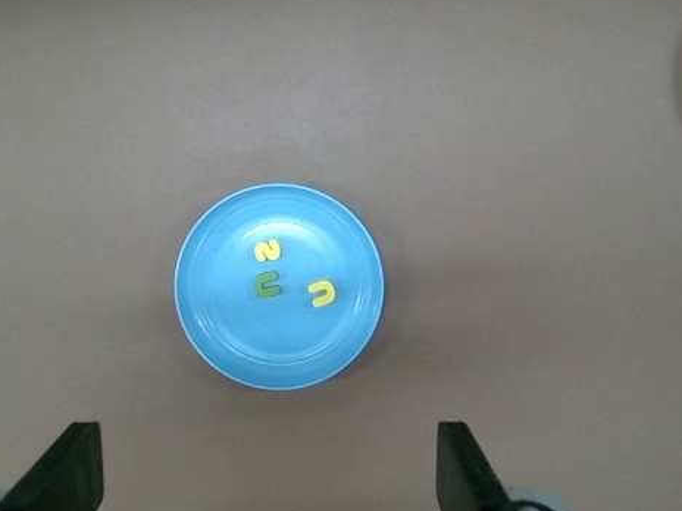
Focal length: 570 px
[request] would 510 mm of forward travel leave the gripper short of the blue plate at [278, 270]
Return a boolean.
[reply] False
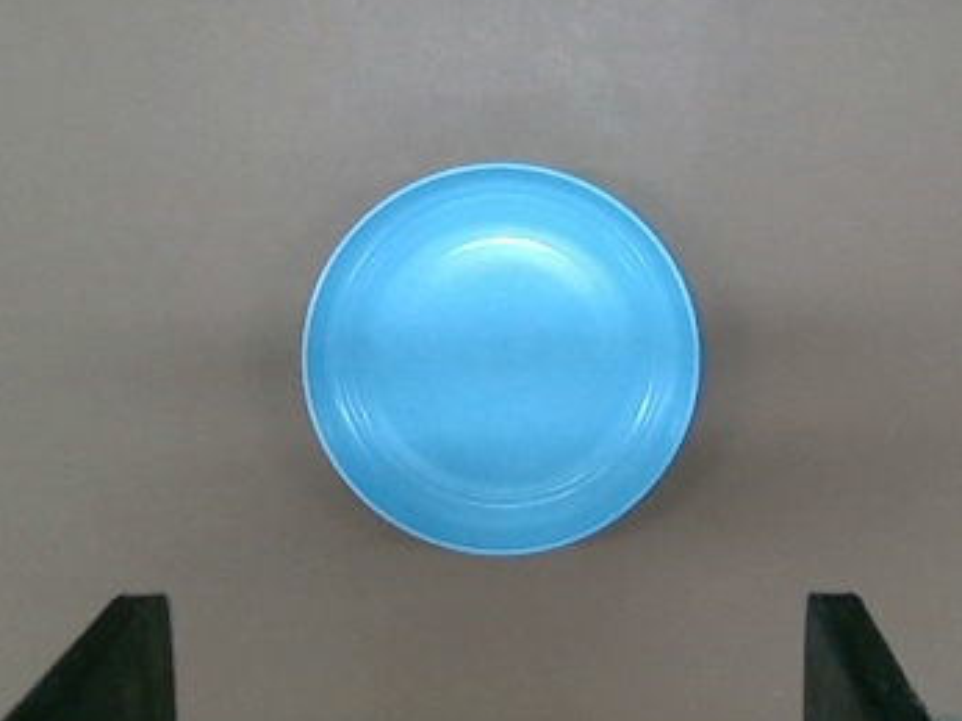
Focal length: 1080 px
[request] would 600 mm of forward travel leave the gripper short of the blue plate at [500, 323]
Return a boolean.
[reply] False
